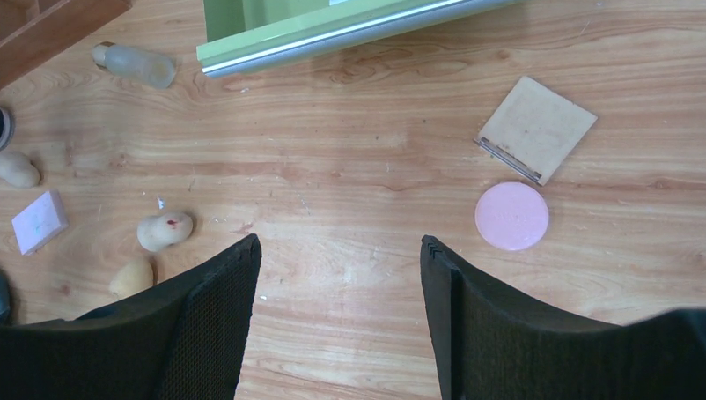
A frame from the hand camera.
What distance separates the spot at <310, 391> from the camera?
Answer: 35 cm
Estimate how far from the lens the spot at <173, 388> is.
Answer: 8 cm
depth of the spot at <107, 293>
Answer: 44 cm
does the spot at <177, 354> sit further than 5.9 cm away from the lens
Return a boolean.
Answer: true
